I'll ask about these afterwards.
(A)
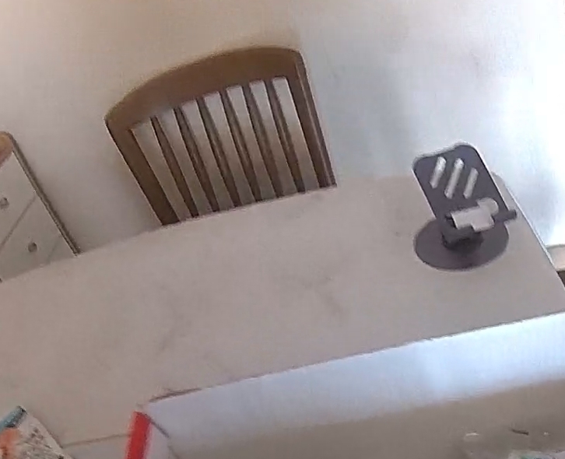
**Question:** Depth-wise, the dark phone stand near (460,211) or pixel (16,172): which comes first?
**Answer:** the dark phone stand near (460,211)

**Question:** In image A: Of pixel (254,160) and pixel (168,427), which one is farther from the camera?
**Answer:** pixel (254,160)

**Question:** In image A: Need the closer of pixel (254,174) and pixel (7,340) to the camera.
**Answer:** pixel (7,340)

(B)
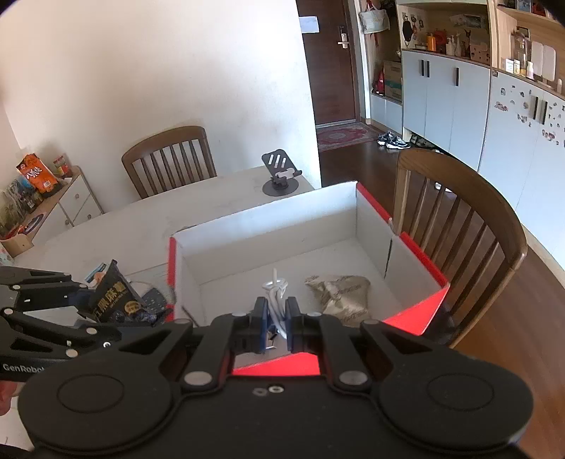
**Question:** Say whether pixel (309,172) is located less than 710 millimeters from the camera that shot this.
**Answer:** no

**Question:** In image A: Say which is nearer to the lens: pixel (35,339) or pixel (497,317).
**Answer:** pixel (497,317)

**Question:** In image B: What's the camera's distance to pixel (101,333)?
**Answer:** 124 millimeters

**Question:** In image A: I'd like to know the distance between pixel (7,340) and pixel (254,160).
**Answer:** 782 millimeters

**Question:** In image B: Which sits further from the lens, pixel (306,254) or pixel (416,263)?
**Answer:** pixel (306,254)

